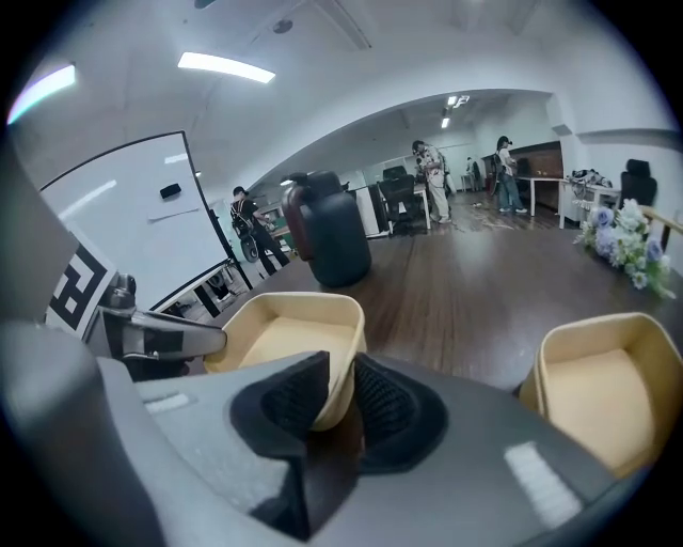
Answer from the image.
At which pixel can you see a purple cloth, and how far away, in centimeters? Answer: no purple cloth visible
I'd like the distance from the camera to pixel x=294, y=383. Answer: roughly 7.2 centimetres
Point to any container. Answer: x=283, y=332
